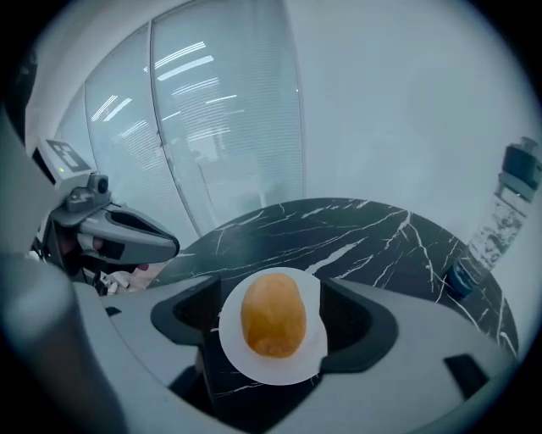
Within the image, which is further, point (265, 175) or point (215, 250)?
point (265, 175)

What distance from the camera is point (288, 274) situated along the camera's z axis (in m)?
0.187

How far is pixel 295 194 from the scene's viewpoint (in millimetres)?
1095

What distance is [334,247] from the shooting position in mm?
229

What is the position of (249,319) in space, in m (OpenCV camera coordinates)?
(-0.019, 0.097, 0.097)

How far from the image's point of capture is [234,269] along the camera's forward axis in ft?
0.707

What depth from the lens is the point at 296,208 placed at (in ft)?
1.209

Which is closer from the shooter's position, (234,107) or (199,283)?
(199,283)

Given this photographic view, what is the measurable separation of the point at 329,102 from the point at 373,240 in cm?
93.9

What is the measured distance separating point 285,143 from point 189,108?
773mm

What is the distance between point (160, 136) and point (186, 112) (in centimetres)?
29.8

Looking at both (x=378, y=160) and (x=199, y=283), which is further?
(x=378, y=160)

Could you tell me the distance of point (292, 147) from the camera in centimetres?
89.5

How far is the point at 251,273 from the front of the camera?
0.678 feet

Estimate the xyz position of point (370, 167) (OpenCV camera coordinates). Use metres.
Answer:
(0.455, -0.216, 0.471)

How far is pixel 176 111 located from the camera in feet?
2.197

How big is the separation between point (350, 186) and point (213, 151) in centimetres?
95.2
